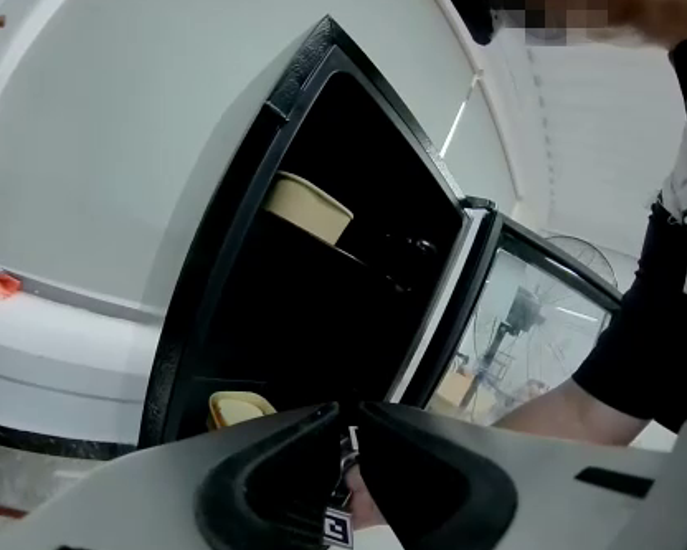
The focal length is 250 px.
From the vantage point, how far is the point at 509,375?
39.5 centimetres

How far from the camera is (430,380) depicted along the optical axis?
0.37 metres

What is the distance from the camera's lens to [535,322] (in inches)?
14.97

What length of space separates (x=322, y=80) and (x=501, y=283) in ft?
1.27

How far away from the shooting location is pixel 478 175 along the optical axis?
1.79m

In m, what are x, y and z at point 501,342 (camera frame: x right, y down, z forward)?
(0.279, 0.119, 0.388)

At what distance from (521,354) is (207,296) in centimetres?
49.6

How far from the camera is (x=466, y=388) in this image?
399 millimetres

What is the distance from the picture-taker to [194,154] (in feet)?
2.18

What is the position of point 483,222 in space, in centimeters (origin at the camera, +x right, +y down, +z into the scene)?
(22.3, -8.6, 36.4)

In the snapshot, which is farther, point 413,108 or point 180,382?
point 413,108

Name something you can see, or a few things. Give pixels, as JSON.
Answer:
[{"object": "glass door", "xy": [539, 327]}]

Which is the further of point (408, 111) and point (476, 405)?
point (476, 405)

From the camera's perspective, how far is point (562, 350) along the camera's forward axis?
1.224 feet

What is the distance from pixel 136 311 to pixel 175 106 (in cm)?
66.1

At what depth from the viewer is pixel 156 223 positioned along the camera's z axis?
0.66 m

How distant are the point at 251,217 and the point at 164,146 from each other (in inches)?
27.72
